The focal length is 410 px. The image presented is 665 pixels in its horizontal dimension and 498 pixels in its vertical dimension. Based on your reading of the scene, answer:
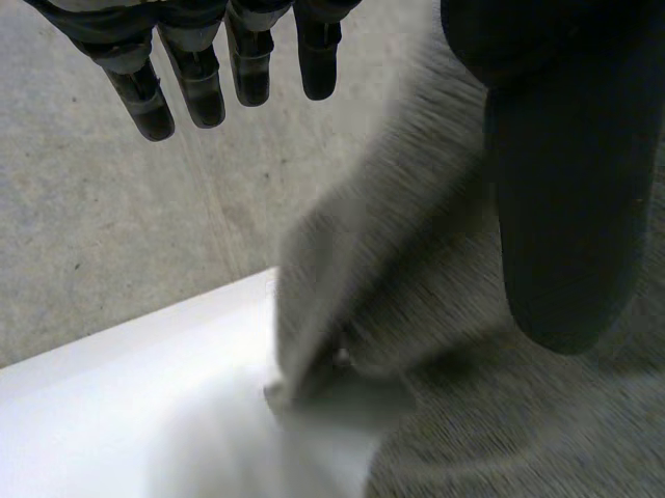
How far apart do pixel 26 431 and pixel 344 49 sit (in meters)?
0.704

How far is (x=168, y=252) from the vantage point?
24.66 inches

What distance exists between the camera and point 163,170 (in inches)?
24.07

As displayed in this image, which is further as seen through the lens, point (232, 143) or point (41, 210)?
point (232, 143)

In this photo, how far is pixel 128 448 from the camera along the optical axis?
11.90 inches

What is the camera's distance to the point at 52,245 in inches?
21.89

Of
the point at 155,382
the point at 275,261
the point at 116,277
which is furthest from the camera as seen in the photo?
the point at 275,261

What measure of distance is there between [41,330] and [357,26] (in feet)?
2.328

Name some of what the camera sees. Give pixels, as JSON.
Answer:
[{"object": "cloth", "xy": [436, 312]}]

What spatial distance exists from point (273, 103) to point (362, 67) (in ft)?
0.624

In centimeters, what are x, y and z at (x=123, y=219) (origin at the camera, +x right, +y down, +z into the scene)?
(-30.7, -4.8, 59.3)

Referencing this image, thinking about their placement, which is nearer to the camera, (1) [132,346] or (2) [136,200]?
(1) [132,346]

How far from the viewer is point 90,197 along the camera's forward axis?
572 mm

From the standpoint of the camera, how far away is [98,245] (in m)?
0.581

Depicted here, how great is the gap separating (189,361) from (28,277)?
0.306m

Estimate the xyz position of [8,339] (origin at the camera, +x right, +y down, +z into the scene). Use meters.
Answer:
(-0.437, 0.118, 0.543)

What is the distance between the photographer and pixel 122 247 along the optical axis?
1.953ft

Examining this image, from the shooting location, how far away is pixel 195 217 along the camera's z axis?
0.640 meters
